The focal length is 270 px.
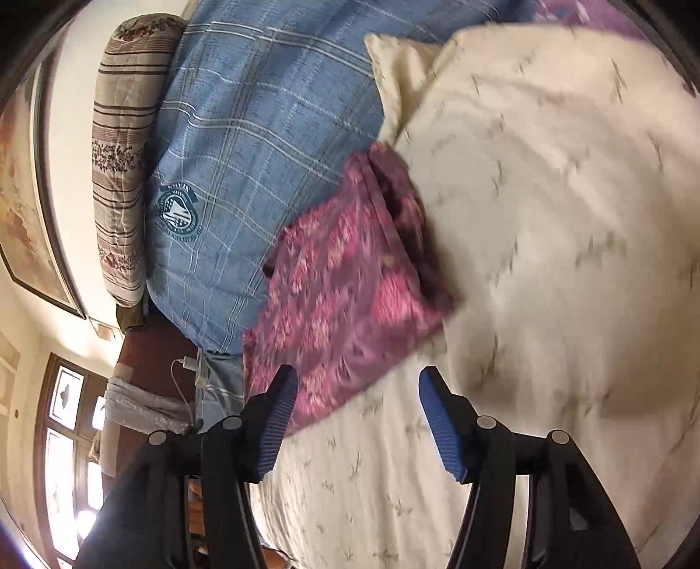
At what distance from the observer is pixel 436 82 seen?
7.42 inches

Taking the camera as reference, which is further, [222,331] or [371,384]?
[222,331]

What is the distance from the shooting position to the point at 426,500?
0.398 ft

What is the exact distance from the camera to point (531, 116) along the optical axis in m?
0.108

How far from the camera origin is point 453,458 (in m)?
0.070

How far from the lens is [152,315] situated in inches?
33.17

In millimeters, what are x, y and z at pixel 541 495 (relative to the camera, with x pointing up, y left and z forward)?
(-55, -53, 46)

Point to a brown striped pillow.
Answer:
(120, 175)

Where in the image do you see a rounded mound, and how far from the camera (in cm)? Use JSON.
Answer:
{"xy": [569, 219], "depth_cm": 8.9}

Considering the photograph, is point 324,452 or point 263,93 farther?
point 263,93

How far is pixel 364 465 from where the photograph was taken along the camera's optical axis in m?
0.174

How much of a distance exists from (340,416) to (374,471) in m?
0.064

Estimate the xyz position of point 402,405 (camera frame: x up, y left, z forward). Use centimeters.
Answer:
(-6.8, -3.1, 16.4)

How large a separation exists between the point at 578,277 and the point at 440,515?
140mm

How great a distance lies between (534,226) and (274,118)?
35.3 cm

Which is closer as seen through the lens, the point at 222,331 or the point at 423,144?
the point at 423,144

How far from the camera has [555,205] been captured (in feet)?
0.316

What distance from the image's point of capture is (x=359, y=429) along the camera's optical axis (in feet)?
0.629

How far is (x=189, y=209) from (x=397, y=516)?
0.561 m
